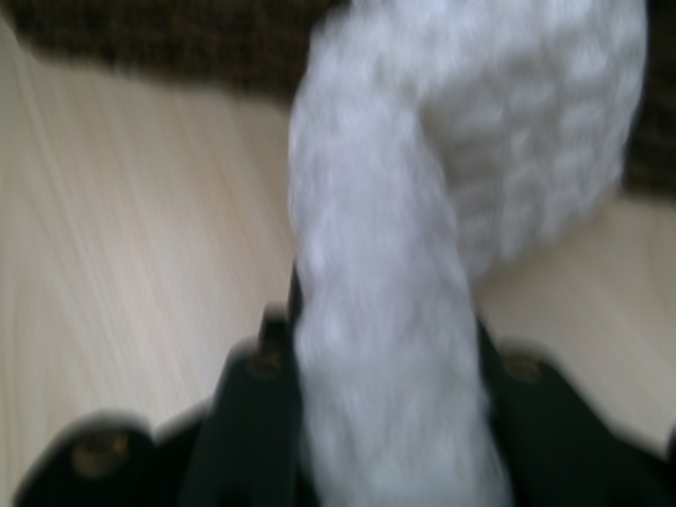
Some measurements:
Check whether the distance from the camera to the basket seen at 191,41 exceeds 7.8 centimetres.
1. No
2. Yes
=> 2
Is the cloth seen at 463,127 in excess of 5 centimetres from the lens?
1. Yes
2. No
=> 1
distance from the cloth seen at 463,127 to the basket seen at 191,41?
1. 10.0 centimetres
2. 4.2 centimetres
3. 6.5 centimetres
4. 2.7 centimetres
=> 1
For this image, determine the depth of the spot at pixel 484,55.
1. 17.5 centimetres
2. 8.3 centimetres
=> 2
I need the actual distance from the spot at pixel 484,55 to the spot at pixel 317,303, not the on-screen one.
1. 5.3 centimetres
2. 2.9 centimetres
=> 1
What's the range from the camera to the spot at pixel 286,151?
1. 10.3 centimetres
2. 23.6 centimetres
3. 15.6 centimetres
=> 3
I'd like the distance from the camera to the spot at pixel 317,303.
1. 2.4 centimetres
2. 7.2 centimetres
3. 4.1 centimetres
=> 2
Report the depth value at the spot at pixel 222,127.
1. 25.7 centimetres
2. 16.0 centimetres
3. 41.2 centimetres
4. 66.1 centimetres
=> 2
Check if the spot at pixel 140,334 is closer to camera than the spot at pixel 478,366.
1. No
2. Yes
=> 1
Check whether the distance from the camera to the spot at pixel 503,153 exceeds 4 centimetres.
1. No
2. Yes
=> 2
